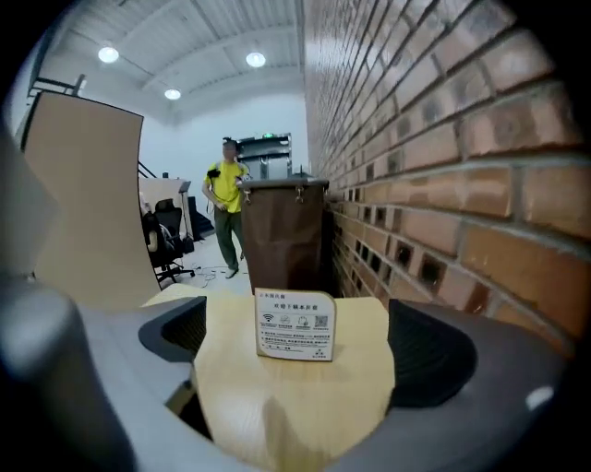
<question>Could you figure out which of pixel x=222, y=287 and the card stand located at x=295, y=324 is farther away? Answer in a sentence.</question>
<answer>Between pixel x=222, y=287 and the card stand located at x=295, y=324, the object deeper in the scene is pixel x=222, y=287.</answer>
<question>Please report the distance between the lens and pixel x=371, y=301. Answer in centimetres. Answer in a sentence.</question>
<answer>The estimated depth of pixel x=371, y=301 from the camera is 29.2 cm.</answer>
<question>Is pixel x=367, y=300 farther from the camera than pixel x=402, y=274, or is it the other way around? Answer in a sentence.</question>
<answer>Comparing pixel x=402, y=274 and pixel x=367, y=300, the more distant object is pixel x=367, y=300.</answer>
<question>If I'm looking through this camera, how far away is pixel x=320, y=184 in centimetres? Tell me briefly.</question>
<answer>From the lens, pixel x=320, y=184 is about 54.4 cm away.</answer>
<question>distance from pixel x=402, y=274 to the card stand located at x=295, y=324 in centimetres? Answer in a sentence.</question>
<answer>Going straight from pixel x=402, y=274 to the card stand located at x=295, y=324 covers 21.0 cm.</answer>
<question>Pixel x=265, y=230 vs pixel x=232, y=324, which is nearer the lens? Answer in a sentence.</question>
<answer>Out of pixel x=265, y=230 and pixel x=232, y=324, closest to the camera is pixel x=232, y=324.</answer>
